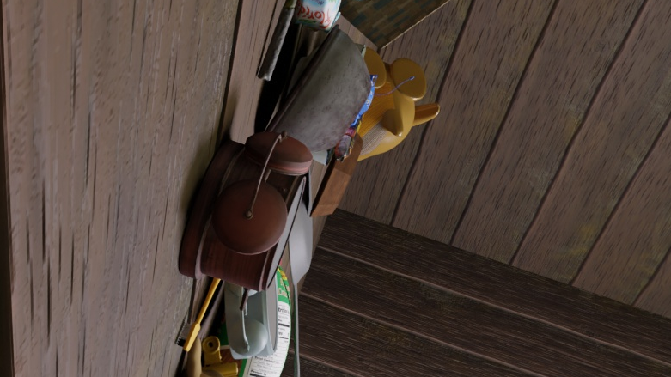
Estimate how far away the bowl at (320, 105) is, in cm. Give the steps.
Edges: (360, 47), (300, 141)
Real span: about 13.5 cm
Apparent span = sqrt((360 - 300)^2 + (141 - 47)^2) = 112 px
Focal length: about 790 px
Distance = focal length * real span / apparent span = 790 * 13.5 / 112 = 95.2 cm
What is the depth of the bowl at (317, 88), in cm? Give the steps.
Edges: (360, 46), (300, 142)
Real span: about 11.6 cm
Apparent span = sqrt((360 - 300)^2 + (142 - 46)^2) = 113 px
Distance = focal length * real span / apparent span = 790 * 11.6 / 113 = 81.1 cm
